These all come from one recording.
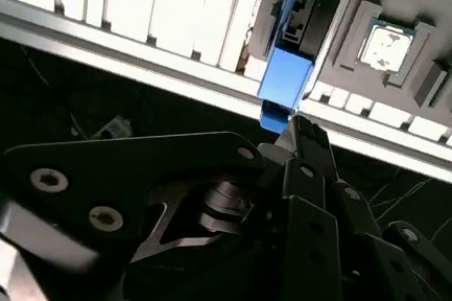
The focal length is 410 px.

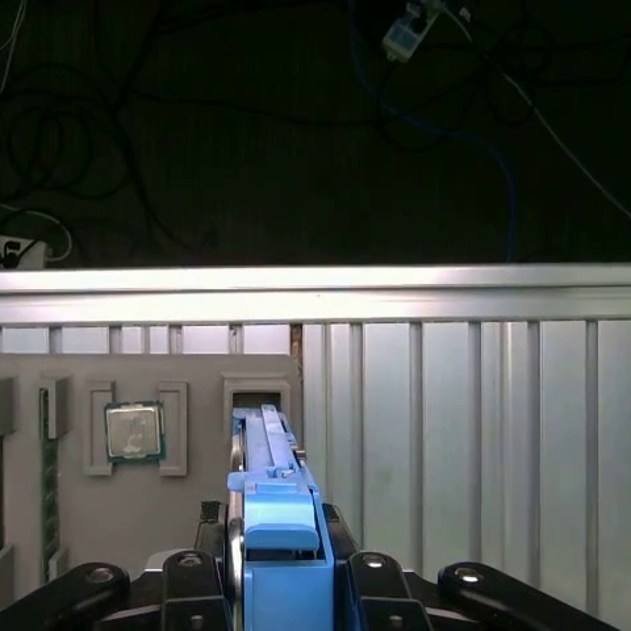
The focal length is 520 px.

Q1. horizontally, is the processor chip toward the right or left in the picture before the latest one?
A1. right

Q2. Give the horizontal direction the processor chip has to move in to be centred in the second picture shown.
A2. right

